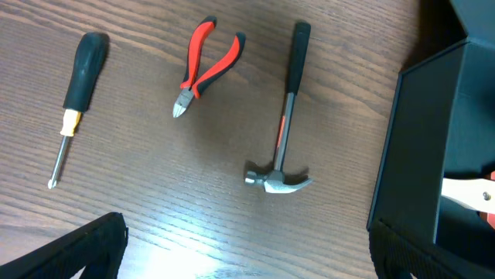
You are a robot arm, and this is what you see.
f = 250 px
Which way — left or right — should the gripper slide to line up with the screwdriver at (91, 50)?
left
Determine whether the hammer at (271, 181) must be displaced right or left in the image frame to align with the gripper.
left
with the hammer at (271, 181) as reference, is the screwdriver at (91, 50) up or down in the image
up
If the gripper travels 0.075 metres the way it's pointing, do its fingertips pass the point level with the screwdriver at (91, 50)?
nope
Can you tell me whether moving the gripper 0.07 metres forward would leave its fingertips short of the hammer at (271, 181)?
yep
